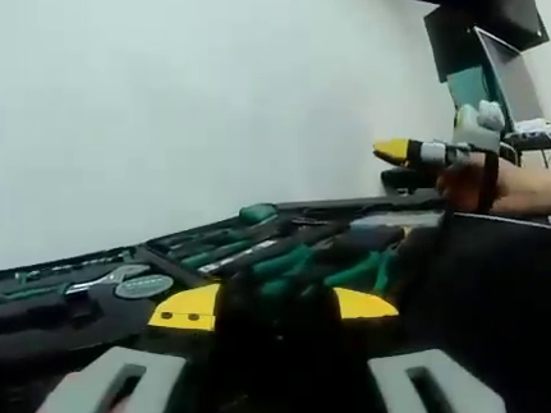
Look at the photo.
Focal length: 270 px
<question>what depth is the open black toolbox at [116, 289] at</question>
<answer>Approx. 20.2 cm</answer>
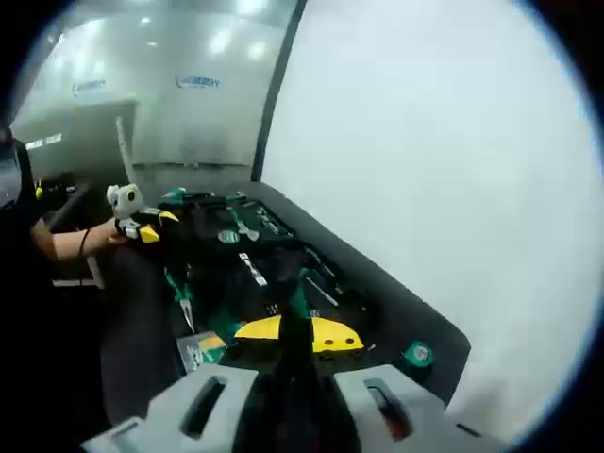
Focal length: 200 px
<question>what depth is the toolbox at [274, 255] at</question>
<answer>Approx. 45.5 cm</answer>
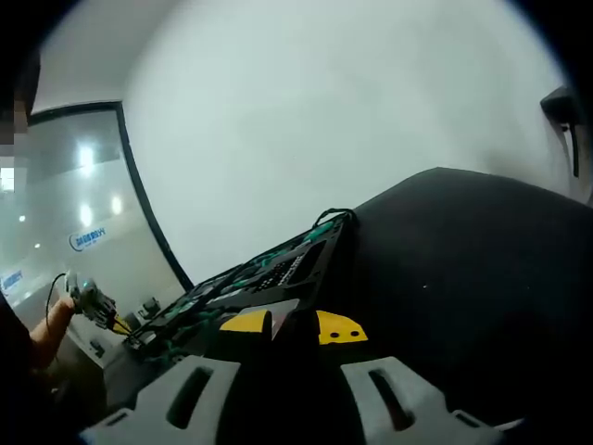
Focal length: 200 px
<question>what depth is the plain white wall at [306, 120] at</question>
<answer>Approx. 51.9 cm</answer>
